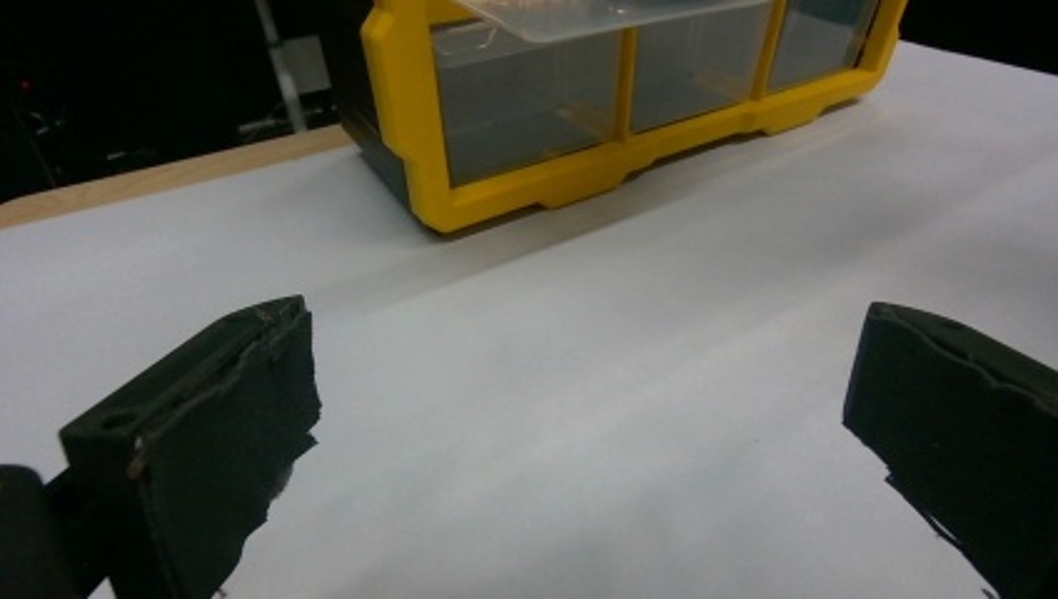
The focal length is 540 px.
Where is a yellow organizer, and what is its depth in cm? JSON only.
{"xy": [505, 121], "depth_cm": 28.5}
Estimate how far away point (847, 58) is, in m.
0.414
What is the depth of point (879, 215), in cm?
31.0
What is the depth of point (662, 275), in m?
0.271
